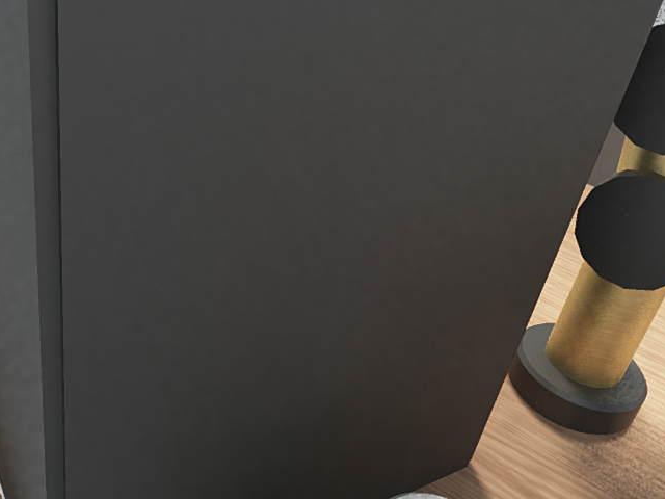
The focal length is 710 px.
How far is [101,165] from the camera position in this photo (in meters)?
0.24

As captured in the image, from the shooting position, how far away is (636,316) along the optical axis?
581mm

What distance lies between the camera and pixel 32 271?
0.26 meters

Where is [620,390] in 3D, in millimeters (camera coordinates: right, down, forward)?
(253, 124, 624)

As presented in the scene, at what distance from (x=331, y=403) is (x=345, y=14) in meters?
0.22

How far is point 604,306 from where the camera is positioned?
0.58m

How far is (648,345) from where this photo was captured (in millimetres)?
757

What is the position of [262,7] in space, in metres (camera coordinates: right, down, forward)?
(-0.025, -0.084, 0.246)

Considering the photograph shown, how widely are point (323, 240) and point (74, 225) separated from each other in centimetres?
11.7

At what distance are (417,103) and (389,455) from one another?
0.26 metres

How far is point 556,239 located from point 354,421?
169 millimetres

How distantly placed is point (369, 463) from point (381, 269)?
0.547 feet

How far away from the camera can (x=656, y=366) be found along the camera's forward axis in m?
0.73

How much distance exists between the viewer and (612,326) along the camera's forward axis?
1.930ft

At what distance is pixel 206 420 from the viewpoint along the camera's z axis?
0.35m

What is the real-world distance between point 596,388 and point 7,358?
1.581 ft

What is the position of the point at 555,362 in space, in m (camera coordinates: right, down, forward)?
(0.199, 0.101, 0.634)

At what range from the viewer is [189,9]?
23.2 centimetres
